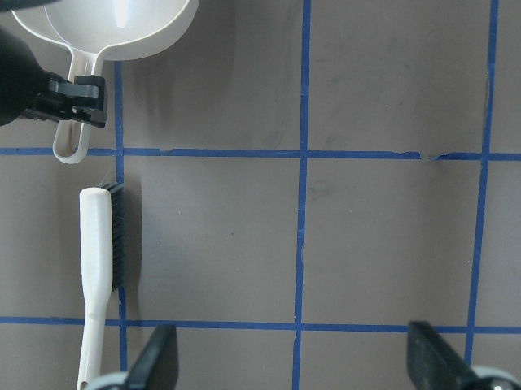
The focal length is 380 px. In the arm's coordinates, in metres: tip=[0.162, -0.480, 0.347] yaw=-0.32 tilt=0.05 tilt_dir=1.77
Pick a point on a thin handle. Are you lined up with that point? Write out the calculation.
Thin handle: at (84, 62)
Where the gripper would land: (279, 225)
Offset right in the picture: about -0.203 m
Offset up in the picture: about 0.190 m
Picture right, in the arm's axes = (cos(yaw), sin(yaw)) = (cos(-0.32), sin(-0.32)) = (0.949, -0.315)
Picture up, in the arm's axes = (-sin(yaw), cos(yaw)) = (0.315, 0.949)
Move = offset right * picture right + offset up * picture up = -0.203 * (0.949, -0.315) + 0.190 * (0.315, 0.949) = (-0.133, 0.244) m
Goal = tip + move = (0.162, -0.480) + (-0.133, 0.244) = (0.029, -0.236) m
Distance to move = sqrt((-0.133)^2 + 0.244^2) = 0.278 m
Lined up (within 0.02 m)? 0.278 >= 0.02, so no
